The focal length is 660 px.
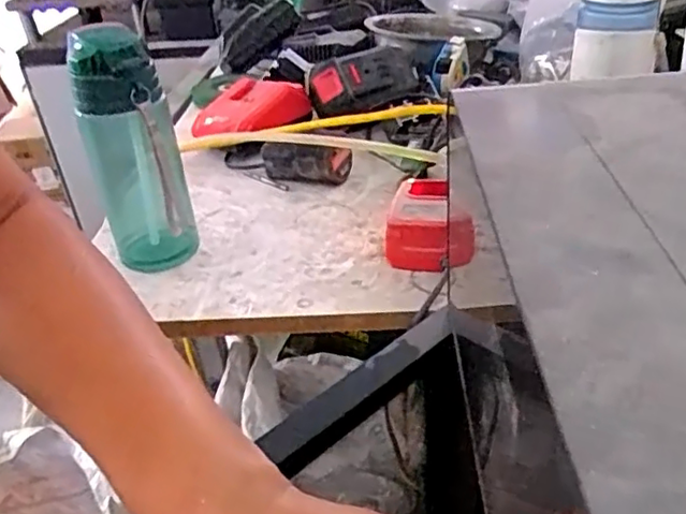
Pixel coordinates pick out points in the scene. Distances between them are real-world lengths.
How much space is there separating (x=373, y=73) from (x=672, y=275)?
2.055 ft

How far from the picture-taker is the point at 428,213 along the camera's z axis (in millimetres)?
525

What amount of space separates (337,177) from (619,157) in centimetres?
45.0

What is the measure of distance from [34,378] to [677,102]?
0.306 meters

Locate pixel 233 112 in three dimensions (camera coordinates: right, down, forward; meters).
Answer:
(-0.126, -0.167, 0.760)

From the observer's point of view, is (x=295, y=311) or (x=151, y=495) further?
(x=295, y=311)

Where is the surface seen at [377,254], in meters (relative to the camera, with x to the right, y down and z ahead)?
(0.029, -0.002, 0.563)

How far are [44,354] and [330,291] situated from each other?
0.254 m

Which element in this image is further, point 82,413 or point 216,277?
point 216,277

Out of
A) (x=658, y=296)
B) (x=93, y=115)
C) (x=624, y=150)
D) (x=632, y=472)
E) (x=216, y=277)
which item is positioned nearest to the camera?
(x=632, y=472)

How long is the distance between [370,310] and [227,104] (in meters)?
0.379

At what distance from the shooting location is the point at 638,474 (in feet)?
0.419

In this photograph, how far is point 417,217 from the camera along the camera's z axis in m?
0.523

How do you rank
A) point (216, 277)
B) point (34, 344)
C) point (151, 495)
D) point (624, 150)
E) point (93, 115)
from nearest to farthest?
point (624, 150) → point (151, 495) → point (34, 344) → point (93, 115) → point (216, 277)

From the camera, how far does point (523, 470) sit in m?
0.333

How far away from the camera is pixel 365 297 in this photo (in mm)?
512

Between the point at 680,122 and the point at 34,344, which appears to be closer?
the point at 680,122

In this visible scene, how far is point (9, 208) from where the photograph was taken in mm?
332

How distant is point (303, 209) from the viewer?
2.086ft

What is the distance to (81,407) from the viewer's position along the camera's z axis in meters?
0.292

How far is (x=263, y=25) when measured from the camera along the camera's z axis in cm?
99.0

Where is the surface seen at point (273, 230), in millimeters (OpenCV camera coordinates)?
(-64, -25, 612)

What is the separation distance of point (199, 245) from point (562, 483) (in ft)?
1.248
